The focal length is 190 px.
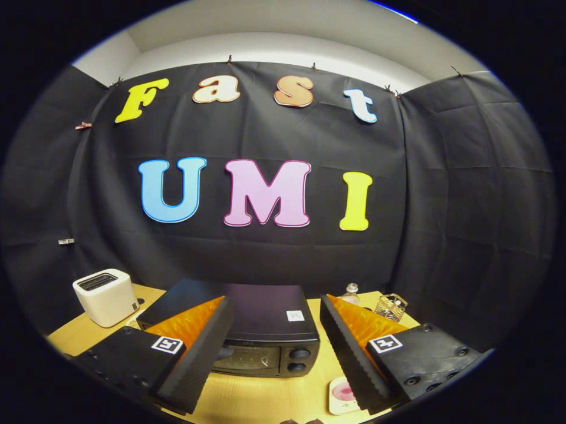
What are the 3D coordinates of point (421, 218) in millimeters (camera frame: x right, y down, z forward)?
(745, 29, 847)

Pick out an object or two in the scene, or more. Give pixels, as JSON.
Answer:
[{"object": "wire basket", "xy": [391, 306]}, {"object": "small glass bottle", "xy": [351, 292]}, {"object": "white pop-up toaster", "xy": [105, 296]}, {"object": "black toaster oven", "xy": [259, 330]}, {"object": "wooden table", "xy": [270, 394]}]

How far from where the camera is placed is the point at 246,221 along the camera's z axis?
2.582 feet

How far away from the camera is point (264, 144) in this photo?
80.6 centimetres

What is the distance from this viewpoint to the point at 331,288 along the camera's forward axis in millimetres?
842

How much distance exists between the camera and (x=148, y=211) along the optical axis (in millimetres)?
707

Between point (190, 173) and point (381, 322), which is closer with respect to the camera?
point (381, 322)

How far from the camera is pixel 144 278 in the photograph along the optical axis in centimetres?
68.3

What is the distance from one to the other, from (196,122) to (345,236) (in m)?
0.928

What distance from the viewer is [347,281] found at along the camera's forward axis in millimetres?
860

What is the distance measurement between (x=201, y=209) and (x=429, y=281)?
1.196 metres

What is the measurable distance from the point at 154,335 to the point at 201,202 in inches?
29.88

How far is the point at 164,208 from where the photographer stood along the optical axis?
724 millimetres

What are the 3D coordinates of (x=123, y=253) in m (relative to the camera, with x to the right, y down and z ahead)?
(-0.746, 0.214, 0.656)

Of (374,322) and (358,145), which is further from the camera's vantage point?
(358,145)

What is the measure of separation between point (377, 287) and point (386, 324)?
103.4 centimetres

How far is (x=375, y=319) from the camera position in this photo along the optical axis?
89 millimetres
